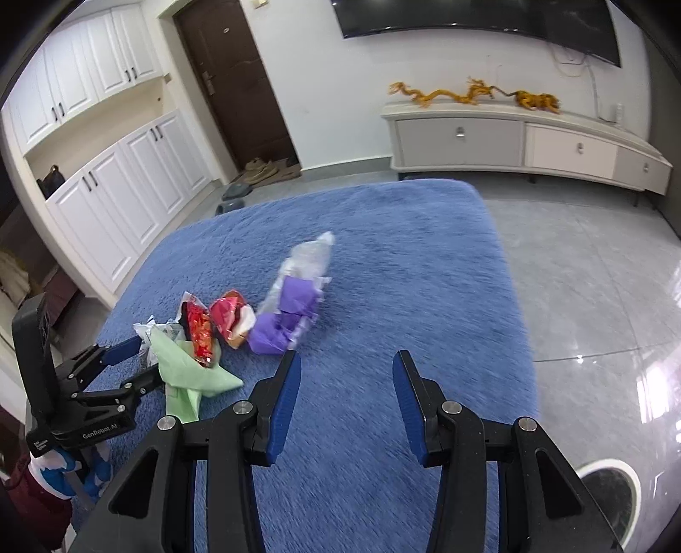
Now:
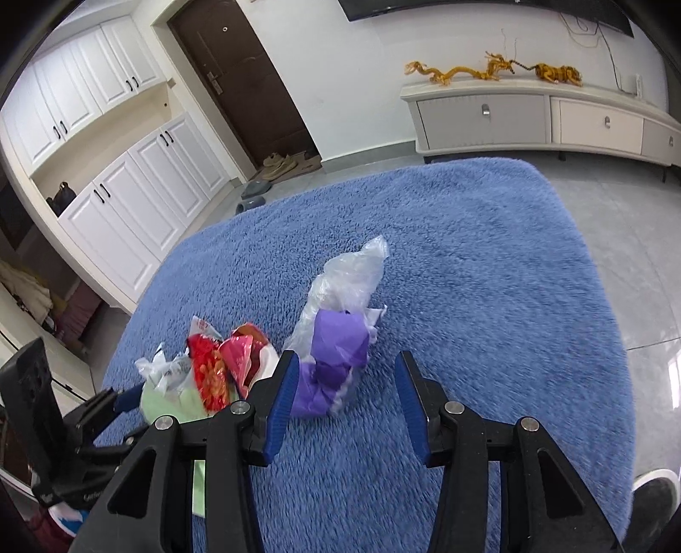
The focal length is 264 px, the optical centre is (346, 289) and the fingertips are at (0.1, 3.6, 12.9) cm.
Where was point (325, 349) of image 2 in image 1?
[286, 302]
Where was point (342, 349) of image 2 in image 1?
[298, 302]
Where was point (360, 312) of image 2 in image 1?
[313, 281]
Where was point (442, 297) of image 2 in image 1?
[374, 278]
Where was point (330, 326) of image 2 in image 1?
[291, 286]
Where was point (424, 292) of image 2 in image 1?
[361, 275]
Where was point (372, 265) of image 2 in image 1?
[322, 250]
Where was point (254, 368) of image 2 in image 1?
[235, 321]
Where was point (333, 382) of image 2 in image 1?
[290, 324]
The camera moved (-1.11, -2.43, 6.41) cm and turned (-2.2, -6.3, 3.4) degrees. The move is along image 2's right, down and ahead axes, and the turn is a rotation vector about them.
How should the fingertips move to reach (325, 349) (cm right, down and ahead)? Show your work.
In image 1: (286, 302)
Lens distortion: small
Corrected for the turn = (286, 302) rotated by (2.2, 6.3, -3.4) degrees = (317, 294)
Shift in y = 294 - 349 = -55 px
Pixels from centre = 294 - 289 = 5 px
Depth = (focal length * move down - pixels from centre * move ahead) / shift = (264 * (-2.43) - 5 * 6.41) / (-55) = (-641.52 - 32.05) / (-55) = -673.57 / (-55) = 12.2 cm
Right of the camera = (x - centre x) * depth / focal length = (325 - 346) * 12.2 / 264 = -1.0 cm
Down from the camera = (y - centre y) * depth / focal length = (349 - 289) * 12.2 / 264 = 2.8 cm
From the fingertips = (right, down, depth) - fingertips = (-1.0, 2.8, 12.2) - (0.1, 3.6, 12.9) = (-1.1, -0.8, -0.7) cm
Between the fingers? yes
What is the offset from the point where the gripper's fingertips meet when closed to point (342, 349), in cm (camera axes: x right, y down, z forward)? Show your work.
In image 1: (298, 302)
Lens distortion: small
Corrected for the turn = (298, 302) rotated by (2.2, 6.3, -3.4) degrees = (328, 294)
Shift in y = 294 - 349 = -55 px
Pixels from centre = 294 - 289 = 5 px
Depth = (focal length * move down - pixels from centre * move ahead) / shift = (264 * (-2.43) - 5 * 6.41) / (-55) = (-641.52 - 32.05) / (-55) = -673.57 / (-55) = 12.2 cm
Right of the camera = (x - centre x) * depth / focal length = (342 - 346) * 12.2 / 264 = -0.2 cm
Down from the camera = (y - centre y) * depth / focal length = (349 - 289) * 12.2 / 264 = 2.8 cm
From the fingertips = (right, down, depth) - fingertips = (-0.2, 2.8, 12.2) - (0.1, 3.6, 12.9) = (-0.3, -0.8, -0.7) cm
Between the fingers? yes
